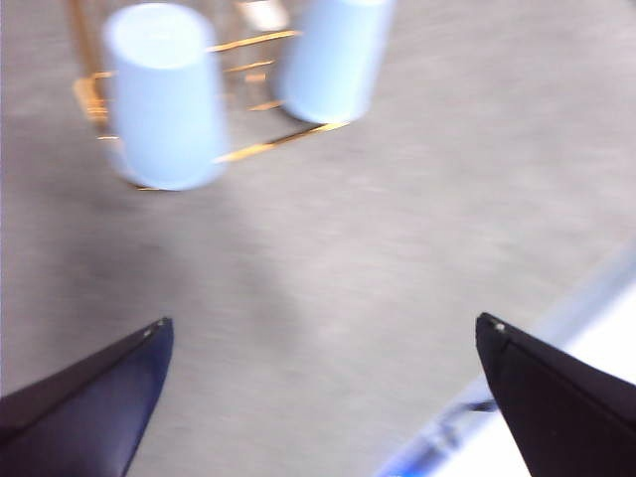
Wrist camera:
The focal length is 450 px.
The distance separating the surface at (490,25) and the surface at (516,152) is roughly 0.22 m.
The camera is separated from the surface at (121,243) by 0.37 m.
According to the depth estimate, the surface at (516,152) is 0.55 m from the camera.
